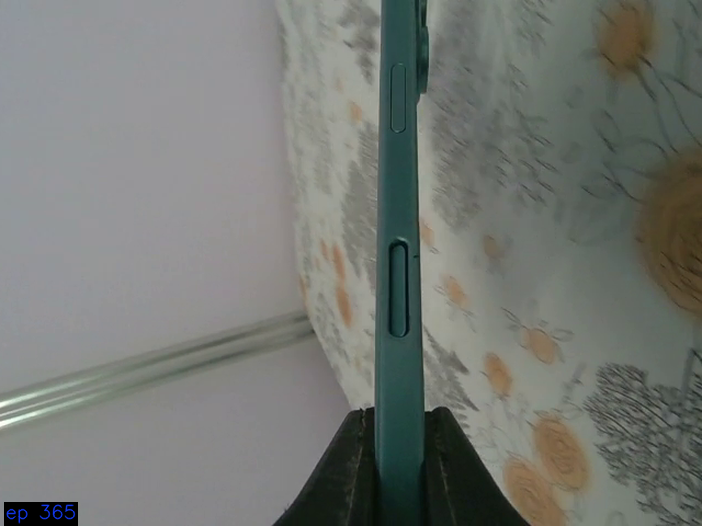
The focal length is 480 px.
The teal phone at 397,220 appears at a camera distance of 8.9 centimetres.
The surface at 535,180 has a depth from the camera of 15.0 centimetres.
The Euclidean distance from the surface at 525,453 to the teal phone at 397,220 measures 15.0 centimetres.
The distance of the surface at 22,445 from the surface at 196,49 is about 42.6 centimetres.
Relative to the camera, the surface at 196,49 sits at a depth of 39.9 centimetres.
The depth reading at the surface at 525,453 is 19.3 centimetres.
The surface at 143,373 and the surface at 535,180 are 52.7 centimetres apart.
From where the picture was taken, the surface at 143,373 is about 55.9 centimetres away.
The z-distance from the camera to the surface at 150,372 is 56.1 centimetres.
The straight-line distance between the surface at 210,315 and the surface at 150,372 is 9.1 centimetres.
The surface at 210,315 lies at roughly 57.1 centimetres from the camera.
